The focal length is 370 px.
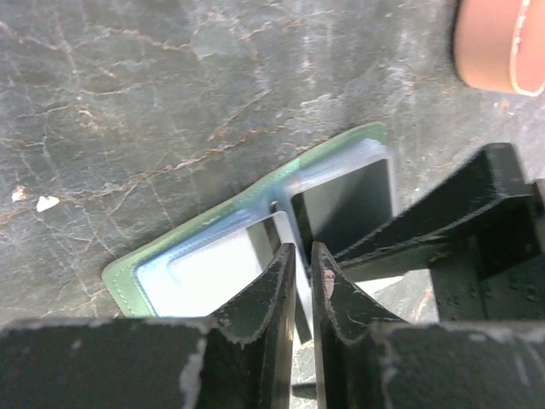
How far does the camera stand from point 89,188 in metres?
0.131

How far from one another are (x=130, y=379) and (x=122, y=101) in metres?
0.116

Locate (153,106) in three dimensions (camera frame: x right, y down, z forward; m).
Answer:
(-0.042, -0.035, 0.136)

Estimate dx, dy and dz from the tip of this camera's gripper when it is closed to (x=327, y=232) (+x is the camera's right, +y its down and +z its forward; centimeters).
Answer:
(1.6, -0.5, 4.1)

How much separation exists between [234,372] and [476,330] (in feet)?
0.084

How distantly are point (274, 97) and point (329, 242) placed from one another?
3.08 inches

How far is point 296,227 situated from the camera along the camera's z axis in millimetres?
185

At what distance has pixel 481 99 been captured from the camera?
0.979 feet

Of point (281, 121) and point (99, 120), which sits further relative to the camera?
point (281, 121)

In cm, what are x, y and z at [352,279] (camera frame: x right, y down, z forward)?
(4.2, 3.9, 18.9)

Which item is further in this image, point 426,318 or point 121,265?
point 426,318

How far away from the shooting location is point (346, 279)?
102 millimetres

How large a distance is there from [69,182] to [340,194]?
0.117 meters

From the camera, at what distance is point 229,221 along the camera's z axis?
0.569ft

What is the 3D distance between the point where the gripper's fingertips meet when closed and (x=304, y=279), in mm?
47

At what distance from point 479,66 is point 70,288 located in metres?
0.261

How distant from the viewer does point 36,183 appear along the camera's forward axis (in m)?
0.121

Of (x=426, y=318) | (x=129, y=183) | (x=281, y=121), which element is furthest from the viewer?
(x=426, y=318)

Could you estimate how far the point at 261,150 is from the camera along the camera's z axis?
171 millimetres

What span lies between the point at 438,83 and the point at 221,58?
0.173 meters

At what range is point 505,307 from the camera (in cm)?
12.6

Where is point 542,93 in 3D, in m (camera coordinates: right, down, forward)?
(0.312, -0.129, 0.396)

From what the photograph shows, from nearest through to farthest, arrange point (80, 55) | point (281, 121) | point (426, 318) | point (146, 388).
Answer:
point (146, 388) < point (80, 55) < point (281, 121) < point (426, 318)

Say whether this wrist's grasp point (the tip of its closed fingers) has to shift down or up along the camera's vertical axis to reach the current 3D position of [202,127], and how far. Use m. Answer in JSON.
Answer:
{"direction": "up", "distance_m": 0.050}

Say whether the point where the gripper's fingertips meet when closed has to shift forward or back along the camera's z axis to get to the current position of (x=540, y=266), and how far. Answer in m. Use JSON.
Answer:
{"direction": "back", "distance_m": 0.040}

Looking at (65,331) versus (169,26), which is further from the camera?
(169,26)

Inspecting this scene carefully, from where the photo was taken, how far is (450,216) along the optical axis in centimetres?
13.1
